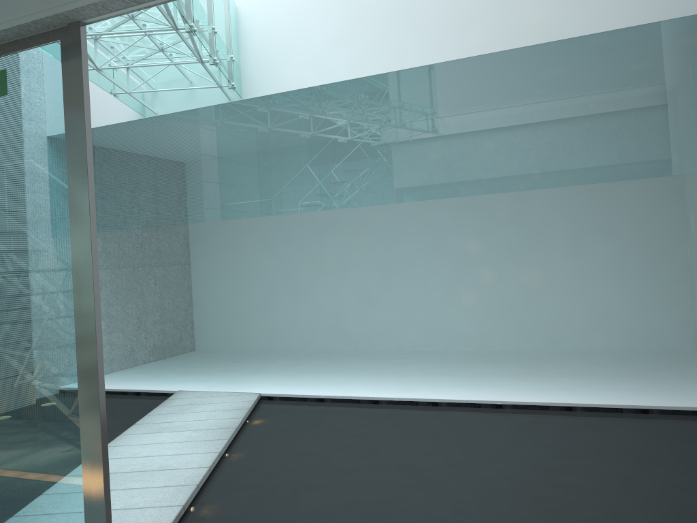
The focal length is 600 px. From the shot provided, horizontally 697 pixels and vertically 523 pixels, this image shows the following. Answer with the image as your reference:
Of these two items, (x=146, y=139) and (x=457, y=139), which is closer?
(x=457, y=139)

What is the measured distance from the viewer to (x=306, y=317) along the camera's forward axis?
7.78 metres

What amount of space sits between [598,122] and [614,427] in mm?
2101

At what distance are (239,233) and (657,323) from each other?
5.13 m

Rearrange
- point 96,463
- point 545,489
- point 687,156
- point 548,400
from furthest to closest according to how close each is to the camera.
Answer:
point 548,400, point 687,156, point 545,489, point 96,463

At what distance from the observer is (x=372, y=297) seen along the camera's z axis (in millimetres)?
7426

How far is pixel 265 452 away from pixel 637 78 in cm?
359

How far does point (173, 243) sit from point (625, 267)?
18.4 ft

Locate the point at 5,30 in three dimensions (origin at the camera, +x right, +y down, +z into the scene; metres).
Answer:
(-1.23, -0.75, 2.17)

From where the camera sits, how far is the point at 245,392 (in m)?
5.46

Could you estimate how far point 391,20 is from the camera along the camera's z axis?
16.1ft

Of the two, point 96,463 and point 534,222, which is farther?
point 534,222

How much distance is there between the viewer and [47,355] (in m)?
2.18

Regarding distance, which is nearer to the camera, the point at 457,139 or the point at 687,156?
the point at 687,156

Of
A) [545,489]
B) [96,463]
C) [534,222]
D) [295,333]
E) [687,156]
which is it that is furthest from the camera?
[295,333]

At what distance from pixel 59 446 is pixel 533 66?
392cm

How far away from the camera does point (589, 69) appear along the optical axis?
4343 mm

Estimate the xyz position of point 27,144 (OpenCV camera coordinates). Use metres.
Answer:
(-1.18, -0.36, 2.22)

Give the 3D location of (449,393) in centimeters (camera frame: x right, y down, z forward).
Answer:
(82, 125, 490)

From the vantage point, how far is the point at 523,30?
4.52 meters

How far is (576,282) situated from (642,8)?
3134 millimetres

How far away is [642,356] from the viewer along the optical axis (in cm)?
595

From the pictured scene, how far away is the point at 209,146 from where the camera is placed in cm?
561
